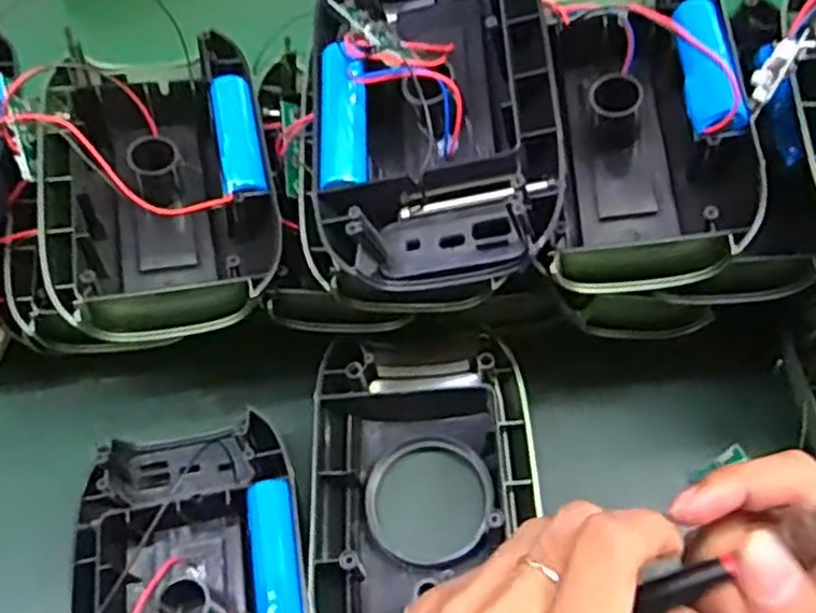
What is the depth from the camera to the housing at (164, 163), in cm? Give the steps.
Opposite edges: (201, 34), (201, 335)
Physical size parallel to the image plane ≈ 13.6 cm
Apparent size = 335 - 34 = 301 px
Focal length ≈ 750 px
Depth = focal length * physical size / apparent size = 750 * 13.6 / 301 = 33.9 cm
